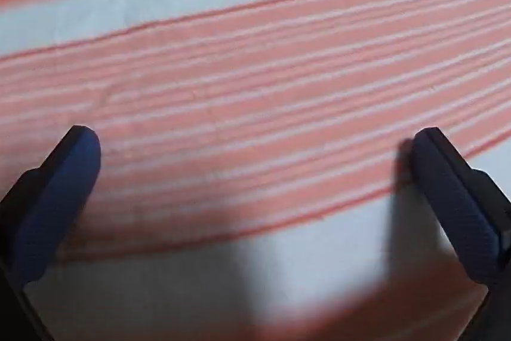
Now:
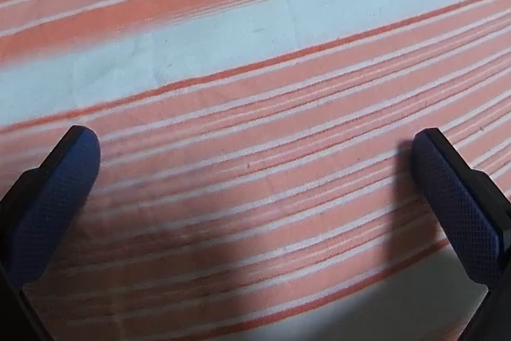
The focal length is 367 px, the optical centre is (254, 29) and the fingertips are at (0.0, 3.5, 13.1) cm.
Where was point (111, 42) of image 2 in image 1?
out of view
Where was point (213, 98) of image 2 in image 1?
[172, 39]
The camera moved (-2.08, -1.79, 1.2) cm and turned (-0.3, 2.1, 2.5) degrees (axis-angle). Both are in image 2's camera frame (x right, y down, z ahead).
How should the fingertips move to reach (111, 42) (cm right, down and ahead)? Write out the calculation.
Match in image 1: out of view, so can't triangulate
Depth by eye: about 12.5 cm
Right of the camera: about -5.2 cm
Down from the camera: about 0.5 cm
Offset = (right, down, depth) - fingertips = (-5.2, 0.5, 12.5) - (0.0, 3.5, 13.1) = (-5.2, -3.0, -0.6) cm
If I closed now, would that point be between the fingertips? no
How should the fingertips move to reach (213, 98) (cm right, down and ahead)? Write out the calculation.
Match in image 1: (172, 39)
Lens distortion: small
Without the rotation = (172, 39) rotated by (0.3, -2.1, -2.5) degrees = (158, 41)
Shift in y = 41 - 98 = -57 px
Pixels from centre = 41 - 29 = 12 px
Depth = (focal length * move down - pixels from centre * move ahead) / shift = (367 * (-1.79) - 12 * 1.2) / (-57) = (-656.93 - 14.4) / (-57) = -671.33 / (-57) = 11.8 cm
Right of the camera = (x - centre x) * depth / focal length = (213 - 254) * 11.8 / 367 = -1.3 cm
Down from the camera = (y - centre y) * depth / focal length = (98 - 29) * 11.8 / 367 = 2.2 cm
Offset = (right, down, depth) - fingertips = (-1.3, 2.2, 11.8) - (0.0, 3.5, 13.1) = (-1.3, -1.3, -1.3) cm
If I closed now, would that point be between the fingertips? maybe
